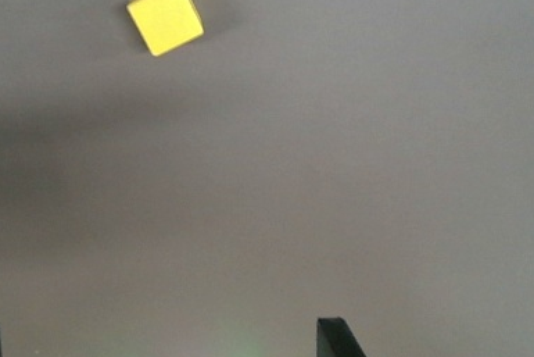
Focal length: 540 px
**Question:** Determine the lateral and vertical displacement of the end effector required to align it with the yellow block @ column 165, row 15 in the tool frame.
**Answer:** left 12 mm / up 125 mm

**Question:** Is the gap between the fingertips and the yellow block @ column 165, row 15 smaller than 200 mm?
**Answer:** no

